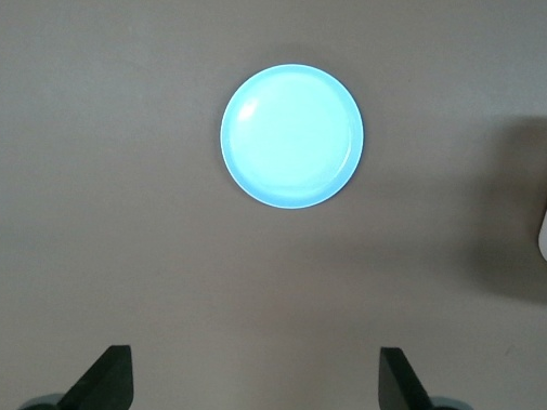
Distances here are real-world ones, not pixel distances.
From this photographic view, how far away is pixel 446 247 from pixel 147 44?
0.490 meters

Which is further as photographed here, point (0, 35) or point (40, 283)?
point (40, 283)

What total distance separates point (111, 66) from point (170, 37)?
0.088 meters

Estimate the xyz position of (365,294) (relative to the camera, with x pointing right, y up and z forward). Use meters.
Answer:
(0.133, -0.130, 0.601)

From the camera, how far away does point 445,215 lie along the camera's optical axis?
1.898 feet

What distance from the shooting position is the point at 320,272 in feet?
1.959

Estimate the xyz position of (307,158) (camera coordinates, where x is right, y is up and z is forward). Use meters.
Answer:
(0.046, 0.063, 0.567)

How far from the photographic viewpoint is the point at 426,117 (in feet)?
1.828

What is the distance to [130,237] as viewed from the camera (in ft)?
1.953

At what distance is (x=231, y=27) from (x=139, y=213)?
0.279 meters

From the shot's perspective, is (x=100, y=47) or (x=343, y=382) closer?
(x=100, y=47)

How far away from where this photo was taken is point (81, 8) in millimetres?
545

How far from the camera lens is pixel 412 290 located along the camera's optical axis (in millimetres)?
598

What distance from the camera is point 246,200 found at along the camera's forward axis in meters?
0.583

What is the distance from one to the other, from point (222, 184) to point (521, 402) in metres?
0.561

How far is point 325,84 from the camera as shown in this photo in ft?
1.785

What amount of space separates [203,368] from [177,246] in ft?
0.633

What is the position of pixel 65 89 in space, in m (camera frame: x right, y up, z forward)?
(-0.276, 0.154, 0.563)

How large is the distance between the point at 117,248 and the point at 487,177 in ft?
1.726

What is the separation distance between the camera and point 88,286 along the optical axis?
0.610 metres
